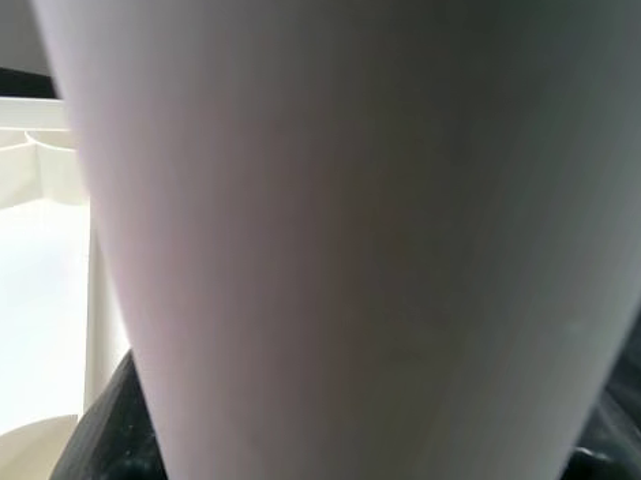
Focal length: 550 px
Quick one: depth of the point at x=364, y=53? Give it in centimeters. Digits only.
4.1
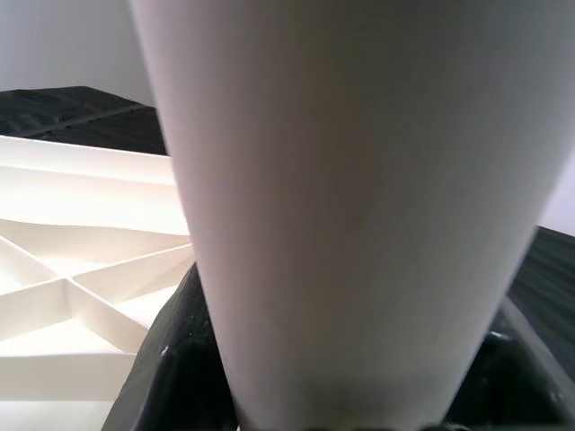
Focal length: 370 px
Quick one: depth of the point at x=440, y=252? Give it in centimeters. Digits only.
5.0
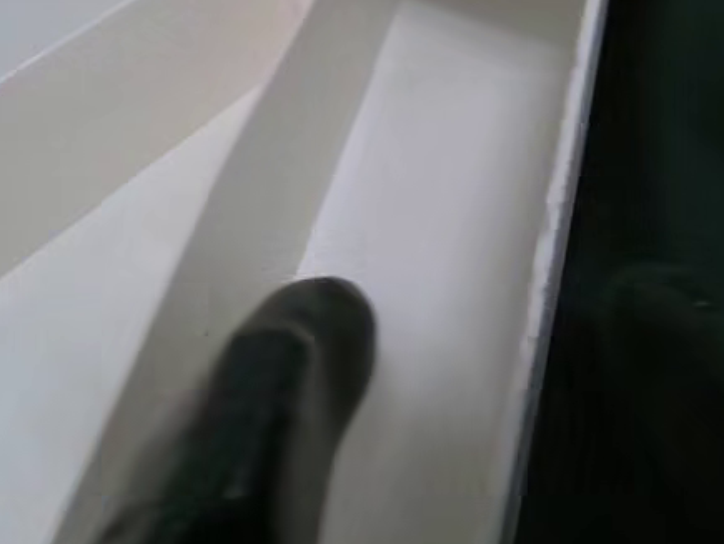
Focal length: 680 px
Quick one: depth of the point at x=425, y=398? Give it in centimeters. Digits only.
11.1
